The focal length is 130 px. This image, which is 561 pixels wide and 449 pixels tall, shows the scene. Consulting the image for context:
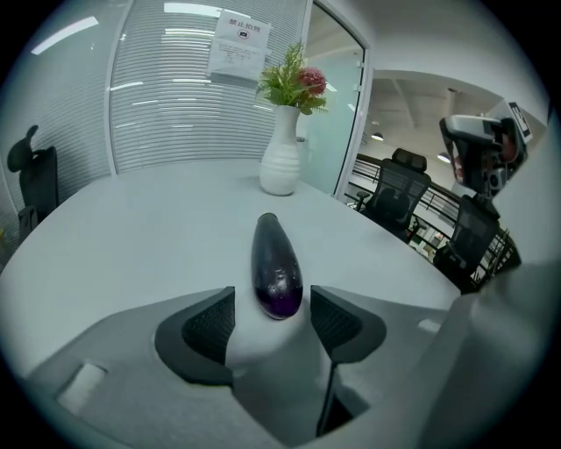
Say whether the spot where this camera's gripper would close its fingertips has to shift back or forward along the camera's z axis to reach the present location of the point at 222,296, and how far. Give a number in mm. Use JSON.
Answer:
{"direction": "back", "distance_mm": 34}

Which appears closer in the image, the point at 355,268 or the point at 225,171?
the point at 355,268

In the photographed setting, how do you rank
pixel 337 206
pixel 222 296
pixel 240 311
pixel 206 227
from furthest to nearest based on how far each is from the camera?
pixel 337 206 > pixel 206 227 > pixel 240 311 > pixel 222 296

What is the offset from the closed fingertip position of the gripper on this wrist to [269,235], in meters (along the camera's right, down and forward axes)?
(-0.017, -0.042, 0.009)

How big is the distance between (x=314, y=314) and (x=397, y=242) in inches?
10.12

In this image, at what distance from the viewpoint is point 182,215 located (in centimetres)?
20.1

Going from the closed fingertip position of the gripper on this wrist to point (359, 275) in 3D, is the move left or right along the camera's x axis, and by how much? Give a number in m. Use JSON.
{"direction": "right", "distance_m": 0.093}

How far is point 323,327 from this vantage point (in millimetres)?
72

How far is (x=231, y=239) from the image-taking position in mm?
172

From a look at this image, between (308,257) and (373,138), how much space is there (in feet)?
19.853

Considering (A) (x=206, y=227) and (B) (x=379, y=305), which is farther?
(A) (x=206, y=227)

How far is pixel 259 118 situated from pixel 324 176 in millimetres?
1182

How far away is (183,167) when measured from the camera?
1.650 ft

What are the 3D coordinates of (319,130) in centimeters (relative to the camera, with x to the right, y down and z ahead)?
(46.2, -107.7, 131.6)

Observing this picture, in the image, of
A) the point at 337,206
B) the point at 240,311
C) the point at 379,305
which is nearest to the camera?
the point at 379,305

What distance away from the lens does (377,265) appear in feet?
0.532

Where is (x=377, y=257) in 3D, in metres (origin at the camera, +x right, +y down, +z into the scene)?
(0.153, 0.054, 0.177)

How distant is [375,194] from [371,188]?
41.7 cm

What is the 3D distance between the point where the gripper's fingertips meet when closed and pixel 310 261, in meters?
0.058

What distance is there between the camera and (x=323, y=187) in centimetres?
173.5

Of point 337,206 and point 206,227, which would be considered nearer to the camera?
point 206,227

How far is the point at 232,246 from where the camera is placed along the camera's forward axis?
0.530ft

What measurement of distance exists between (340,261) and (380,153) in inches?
231.86

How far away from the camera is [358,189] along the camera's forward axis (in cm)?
164.2

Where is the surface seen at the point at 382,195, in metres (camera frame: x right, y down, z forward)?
(1.060, -0.288, 1.148)

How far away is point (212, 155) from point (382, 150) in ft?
18.731

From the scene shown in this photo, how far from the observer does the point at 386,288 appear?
129 mm
